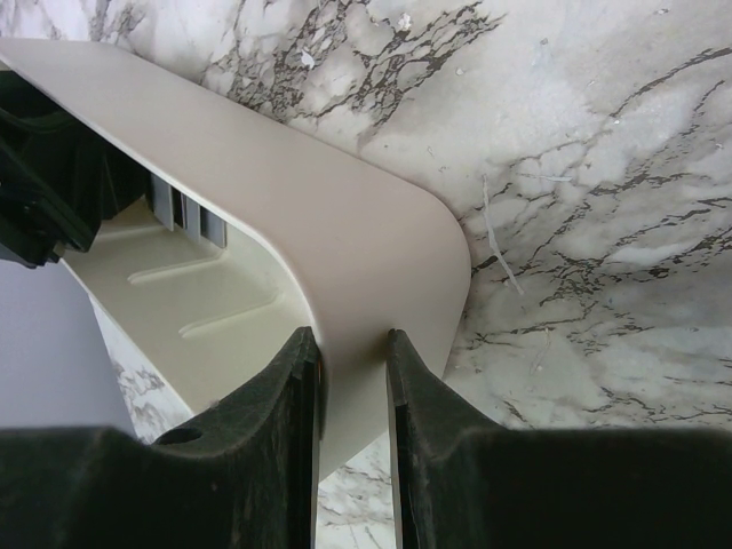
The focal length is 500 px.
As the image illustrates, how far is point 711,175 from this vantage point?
12.3 cm

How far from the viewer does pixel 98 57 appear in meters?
0.285

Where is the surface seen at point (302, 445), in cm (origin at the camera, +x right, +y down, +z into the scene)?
(-1.4, 3.7, 10.7)

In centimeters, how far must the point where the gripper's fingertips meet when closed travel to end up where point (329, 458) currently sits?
3.7

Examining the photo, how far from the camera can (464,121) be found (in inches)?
6.64

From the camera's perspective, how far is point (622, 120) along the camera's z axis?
13.4 centimetres

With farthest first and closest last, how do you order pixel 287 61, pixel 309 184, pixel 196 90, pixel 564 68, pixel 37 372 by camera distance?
1. pixel 37 372
2. pixel 196 90
3. pixel 287 61
4. pixel 309 184
5. pixel 564 68

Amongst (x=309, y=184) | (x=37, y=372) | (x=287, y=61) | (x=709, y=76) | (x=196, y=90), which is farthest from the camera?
(x=37, y=372)

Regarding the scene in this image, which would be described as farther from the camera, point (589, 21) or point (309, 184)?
point (309, 184)

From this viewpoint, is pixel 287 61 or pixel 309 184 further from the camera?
pixel 287 61

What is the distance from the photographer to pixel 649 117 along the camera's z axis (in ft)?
0.425

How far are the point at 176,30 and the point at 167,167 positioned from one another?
0.567 feet

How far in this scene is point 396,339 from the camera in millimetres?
131

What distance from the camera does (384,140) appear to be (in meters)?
0.196

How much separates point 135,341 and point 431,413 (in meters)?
0.189

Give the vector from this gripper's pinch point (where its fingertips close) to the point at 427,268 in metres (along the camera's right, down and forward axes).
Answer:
(0.022, -0.022, 0.006)

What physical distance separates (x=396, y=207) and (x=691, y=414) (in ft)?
0.354

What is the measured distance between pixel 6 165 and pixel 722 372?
26.5 cm

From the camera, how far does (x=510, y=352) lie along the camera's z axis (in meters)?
0.181

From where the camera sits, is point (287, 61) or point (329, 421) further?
point (287, 61)

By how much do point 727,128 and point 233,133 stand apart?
164mm

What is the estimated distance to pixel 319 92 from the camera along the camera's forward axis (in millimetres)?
214

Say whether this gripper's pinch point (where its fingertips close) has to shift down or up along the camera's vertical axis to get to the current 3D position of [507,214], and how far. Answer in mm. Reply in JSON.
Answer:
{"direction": "up", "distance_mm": 40}

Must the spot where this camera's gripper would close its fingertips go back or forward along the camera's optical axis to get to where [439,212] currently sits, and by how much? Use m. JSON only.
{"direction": "forward", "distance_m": 0.026}

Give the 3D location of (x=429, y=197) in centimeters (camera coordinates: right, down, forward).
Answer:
(2.3, -2.8, 18.0)

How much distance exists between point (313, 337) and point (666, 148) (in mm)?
106

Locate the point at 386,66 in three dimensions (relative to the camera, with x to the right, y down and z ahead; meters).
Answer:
(0.008, -0.078, 0.185)
